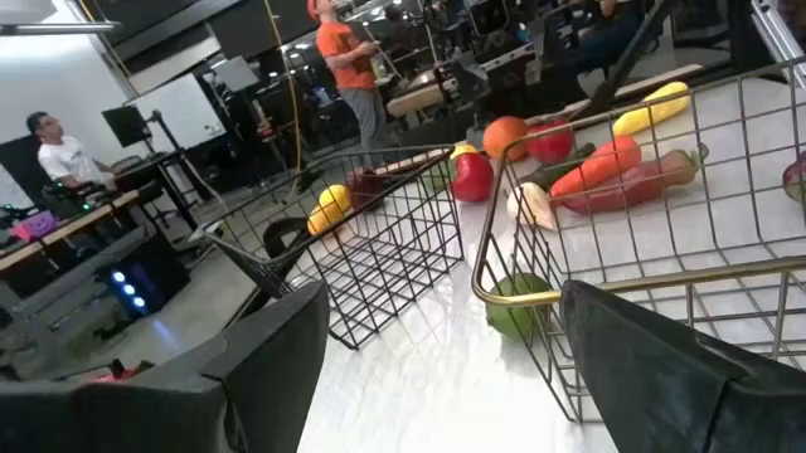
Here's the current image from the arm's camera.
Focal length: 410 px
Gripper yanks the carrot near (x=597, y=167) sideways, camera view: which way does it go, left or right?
left
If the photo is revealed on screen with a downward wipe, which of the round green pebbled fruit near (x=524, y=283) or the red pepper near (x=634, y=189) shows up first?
the red pepper
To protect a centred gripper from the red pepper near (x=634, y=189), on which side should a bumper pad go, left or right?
right
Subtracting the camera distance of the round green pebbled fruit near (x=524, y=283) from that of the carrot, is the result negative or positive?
positive
